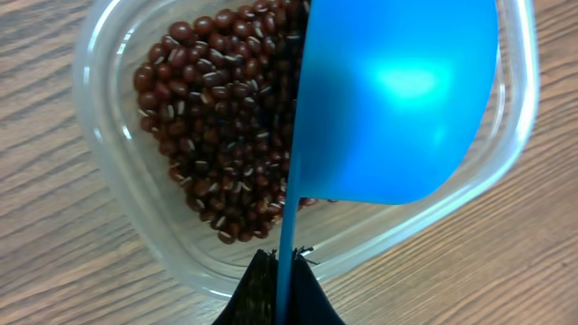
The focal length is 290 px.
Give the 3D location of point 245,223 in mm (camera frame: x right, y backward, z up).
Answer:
(-22, -156, -33)

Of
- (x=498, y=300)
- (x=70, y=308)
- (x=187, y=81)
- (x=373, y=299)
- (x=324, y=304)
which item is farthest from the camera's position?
(x=498, y=300)

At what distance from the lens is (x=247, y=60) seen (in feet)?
0.46

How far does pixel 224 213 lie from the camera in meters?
0.15

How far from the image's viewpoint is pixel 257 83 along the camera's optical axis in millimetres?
143

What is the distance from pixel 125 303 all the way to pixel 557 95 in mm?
329

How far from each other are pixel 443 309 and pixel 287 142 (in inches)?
7.76

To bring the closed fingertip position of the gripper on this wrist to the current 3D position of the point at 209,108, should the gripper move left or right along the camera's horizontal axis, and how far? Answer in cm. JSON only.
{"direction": "left", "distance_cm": 3.6}

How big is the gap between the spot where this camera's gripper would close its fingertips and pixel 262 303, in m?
0.03

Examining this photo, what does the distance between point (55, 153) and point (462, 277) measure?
28.5cm

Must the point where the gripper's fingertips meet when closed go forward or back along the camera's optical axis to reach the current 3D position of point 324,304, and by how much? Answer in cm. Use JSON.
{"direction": "back", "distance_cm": 3.4}

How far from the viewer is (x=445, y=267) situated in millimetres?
224

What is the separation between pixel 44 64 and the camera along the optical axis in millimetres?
133

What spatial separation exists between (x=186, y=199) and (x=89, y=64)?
79mm

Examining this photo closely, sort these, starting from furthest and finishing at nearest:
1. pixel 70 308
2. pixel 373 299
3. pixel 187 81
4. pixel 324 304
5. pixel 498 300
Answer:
pixel 498 300
pixel 373 299
pixel 70 308
pixel 187 81
pixel 324 304

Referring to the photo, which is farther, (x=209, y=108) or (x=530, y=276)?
(x=530, y=276)

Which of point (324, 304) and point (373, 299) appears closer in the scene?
point (324, 304)

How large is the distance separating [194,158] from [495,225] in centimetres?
23.3

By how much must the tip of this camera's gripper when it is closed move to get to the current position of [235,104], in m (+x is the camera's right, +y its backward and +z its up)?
(-0.024, -0.046, 0.062)

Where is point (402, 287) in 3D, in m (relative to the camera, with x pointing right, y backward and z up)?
(0.086, -0.217, -0.094)

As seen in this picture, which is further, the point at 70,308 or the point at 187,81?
the point at 70,308

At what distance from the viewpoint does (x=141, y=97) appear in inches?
5.31

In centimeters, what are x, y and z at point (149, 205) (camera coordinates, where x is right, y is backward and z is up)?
(-7.4, -15.7, -2.4)

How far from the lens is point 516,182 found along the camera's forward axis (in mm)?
227

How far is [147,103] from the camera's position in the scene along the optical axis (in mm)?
135

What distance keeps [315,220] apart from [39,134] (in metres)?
0.15

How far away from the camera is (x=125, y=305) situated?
16.4cm
